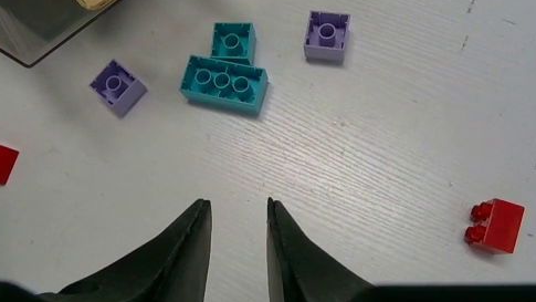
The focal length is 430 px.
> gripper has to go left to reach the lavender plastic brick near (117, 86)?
Yes
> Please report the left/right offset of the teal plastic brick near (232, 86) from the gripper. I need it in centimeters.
1.4 cm to the left, more or less.
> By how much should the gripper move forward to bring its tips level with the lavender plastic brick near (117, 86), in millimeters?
201 mm from the fingertips.
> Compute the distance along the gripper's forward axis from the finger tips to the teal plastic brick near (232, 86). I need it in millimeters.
Something like 178 mm.
